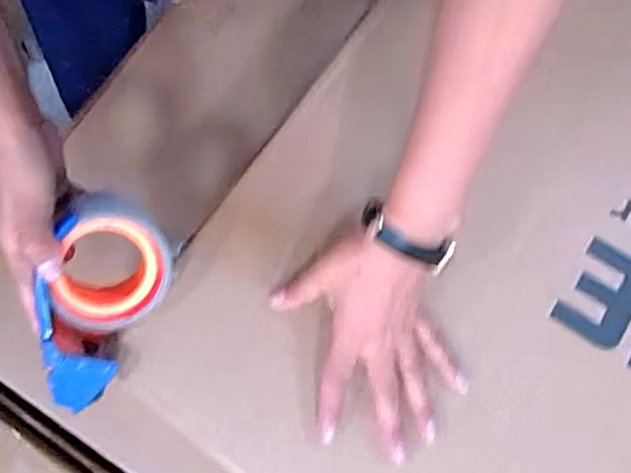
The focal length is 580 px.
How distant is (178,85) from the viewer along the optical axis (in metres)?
0.672

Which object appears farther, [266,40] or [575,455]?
[266,40]

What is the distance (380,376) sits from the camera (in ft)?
1.308

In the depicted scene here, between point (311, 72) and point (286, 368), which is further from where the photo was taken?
point (311, 72)

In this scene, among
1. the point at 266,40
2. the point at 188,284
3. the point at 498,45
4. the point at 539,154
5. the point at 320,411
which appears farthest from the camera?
the point at 266,40

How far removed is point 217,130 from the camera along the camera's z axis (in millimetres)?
666

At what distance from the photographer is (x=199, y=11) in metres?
0.685

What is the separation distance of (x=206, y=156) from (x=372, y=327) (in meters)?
0.348

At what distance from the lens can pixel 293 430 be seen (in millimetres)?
401

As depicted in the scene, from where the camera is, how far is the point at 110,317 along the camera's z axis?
0.387 metres

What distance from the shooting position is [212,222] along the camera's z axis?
44.6 cm

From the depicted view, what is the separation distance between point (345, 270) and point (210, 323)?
0.369 ft

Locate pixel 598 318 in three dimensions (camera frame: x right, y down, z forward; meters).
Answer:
(0.202, 0.059, 0.445)

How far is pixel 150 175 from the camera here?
636mm

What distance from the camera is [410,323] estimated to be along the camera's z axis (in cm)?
40.8

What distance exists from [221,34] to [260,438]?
48.7 centimetres

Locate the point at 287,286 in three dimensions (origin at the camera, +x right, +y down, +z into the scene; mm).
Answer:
(-21, 36, 417)

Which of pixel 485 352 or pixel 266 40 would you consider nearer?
pixel 485 352

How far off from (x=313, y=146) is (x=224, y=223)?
9.4 centimetres

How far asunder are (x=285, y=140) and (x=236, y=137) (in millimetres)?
220

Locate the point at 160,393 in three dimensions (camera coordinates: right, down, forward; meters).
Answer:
(-0.109, 0.109, 0.394)

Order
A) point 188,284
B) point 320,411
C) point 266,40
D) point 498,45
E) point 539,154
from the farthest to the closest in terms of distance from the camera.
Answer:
point 266,40
point 539,154
point 188,284
point 320,411
point 498,45
